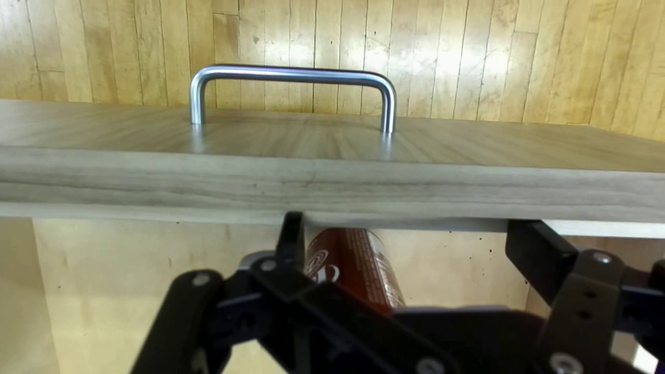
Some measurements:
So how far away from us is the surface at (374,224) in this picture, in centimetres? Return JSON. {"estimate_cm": 14.8}
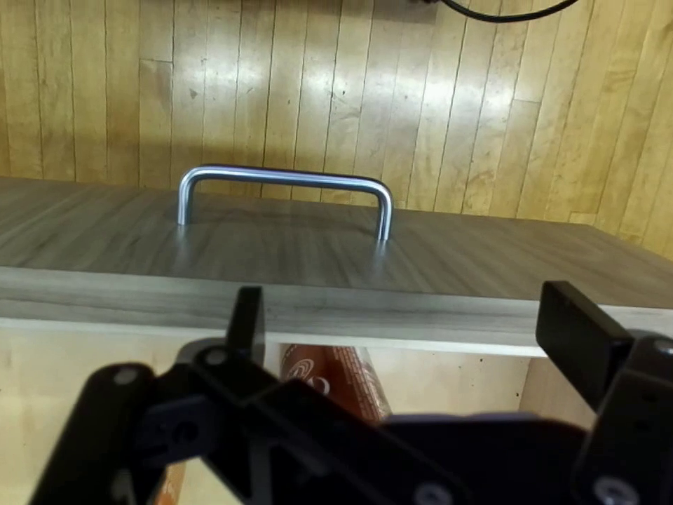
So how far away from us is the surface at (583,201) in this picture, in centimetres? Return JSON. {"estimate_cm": 112.7}
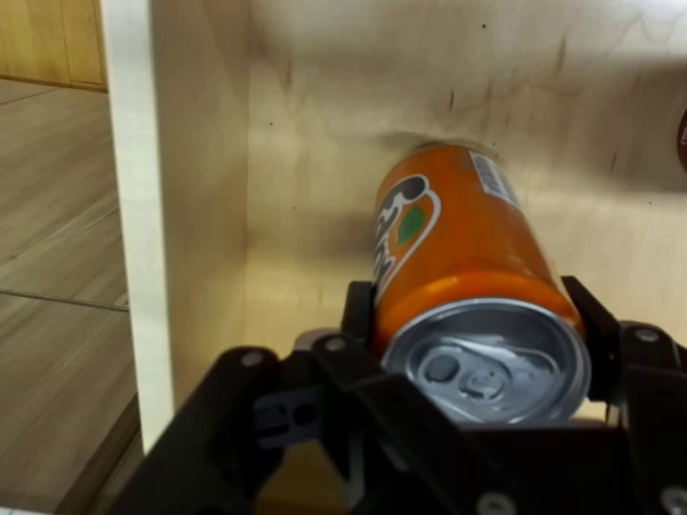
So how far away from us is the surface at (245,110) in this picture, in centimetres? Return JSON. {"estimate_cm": 23.3}
